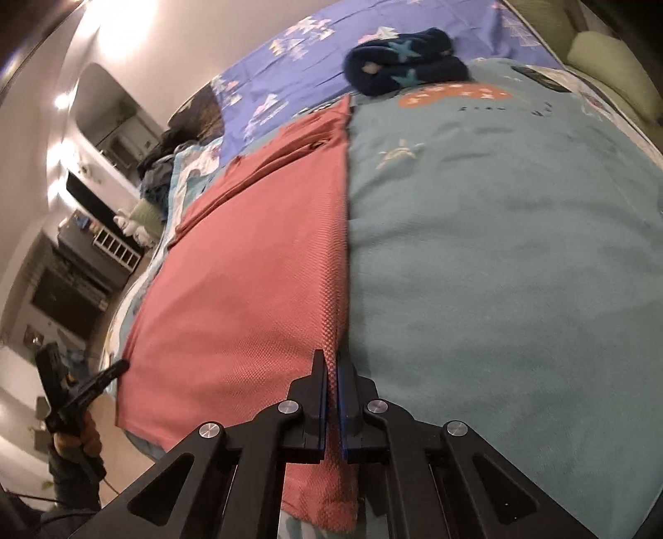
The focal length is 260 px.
Point (452, 474) and point (401, 301): which of them is farther from the lens? Point (401, 301).
From where the camera sits, does point (234, 117) lie nearer than point (187, 342)? No.
Is point (334, 204) less than 0.1 m away from where the picture was taken? No.
I need to know: is point (170, 258) nearer the camera than point (303, 416) is? No.
I want to know how far point (401, 301) is from point (334, 204). Roughly 0.092 m.
Give an estimate of the distance between point (170, 258) and point (452, 474). Roughly 0.431 m.
